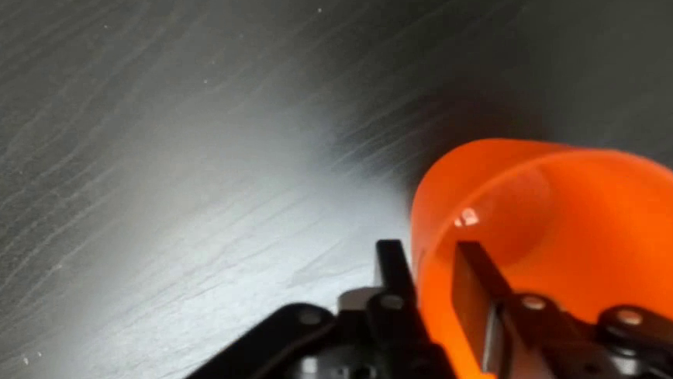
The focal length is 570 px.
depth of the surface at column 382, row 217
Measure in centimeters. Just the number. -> 23
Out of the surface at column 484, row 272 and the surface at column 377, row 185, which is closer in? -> surface at column 484, row 272
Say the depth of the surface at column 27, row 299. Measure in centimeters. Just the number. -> 25
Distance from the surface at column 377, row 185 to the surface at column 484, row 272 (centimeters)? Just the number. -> 9
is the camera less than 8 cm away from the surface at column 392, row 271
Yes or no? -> No
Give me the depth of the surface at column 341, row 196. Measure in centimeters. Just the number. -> 23
